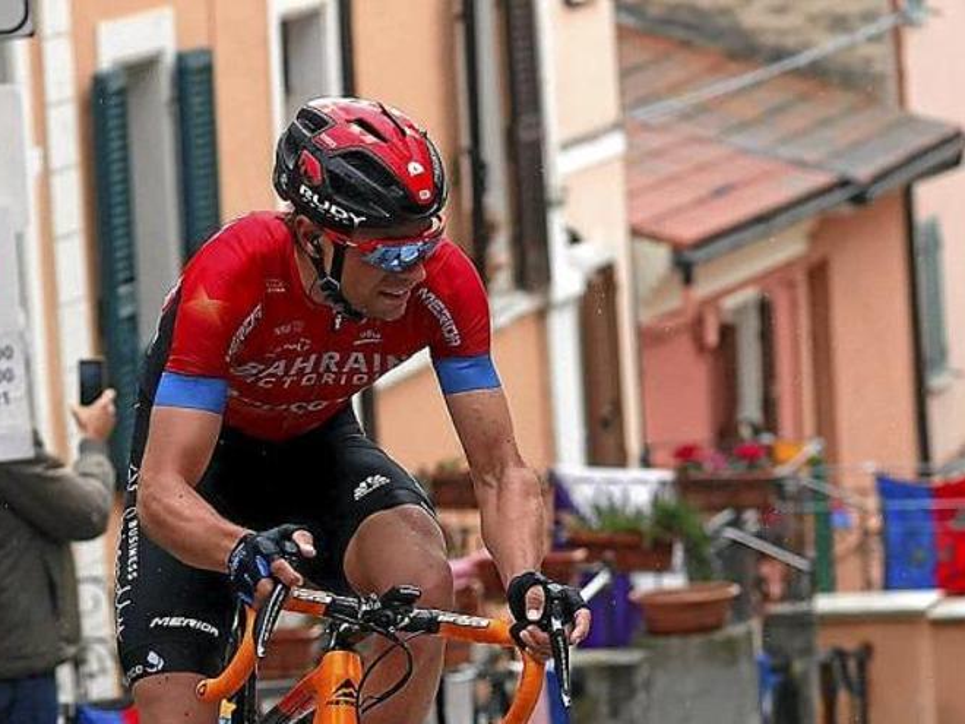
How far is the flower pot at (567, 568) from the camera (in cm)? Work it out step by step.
Edges: (542, 564), (585, 564)
Physical size ≈ 16.3 cm
Size in the image = 585 - 542 = 43 px
Focal length ≈ 4250 px
Distance from the camera = focal length · physical size / size in the image = 4250 · 16.3 / 43 = 1611.0 cm
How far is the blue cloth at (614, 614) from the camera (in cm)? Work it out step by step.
Edges: (612, 571), (612, 648)
Physical size ≈ 28.4 cm
Size in the image = 648 - 571 = 77 px
Distance from the camera = focal length · physical size / size in the image = 4250 · 28.4 / 77 = 1567.5 cm
